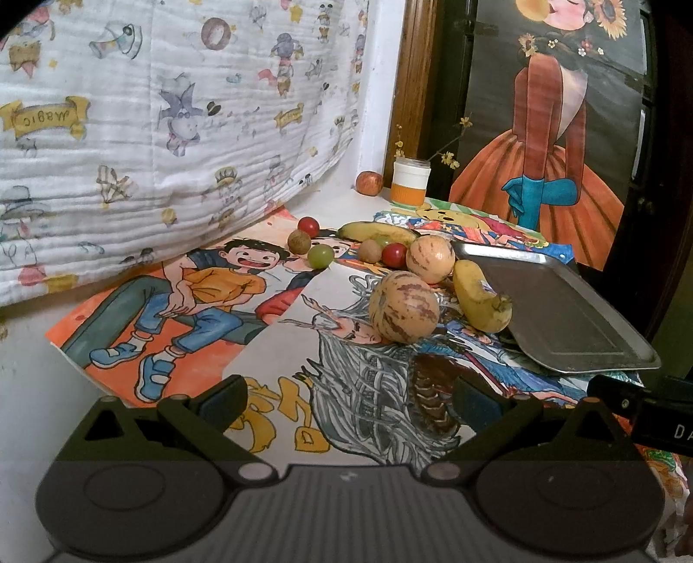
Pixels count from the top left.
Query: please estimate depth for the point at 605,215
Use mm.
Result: ~774 millimetres
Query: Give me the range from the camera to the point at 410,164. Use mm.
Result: ~654 millimetres
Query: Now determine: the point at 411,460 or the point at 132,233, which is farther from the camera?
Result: the point at 132,233
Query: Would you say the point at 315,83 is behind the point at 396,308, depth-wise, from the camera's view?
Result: yes
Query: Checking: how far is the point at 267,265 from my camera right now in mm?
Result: ~334 millimetres
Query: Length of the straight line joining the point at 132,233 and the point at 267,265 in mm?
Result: ~151 millimetres
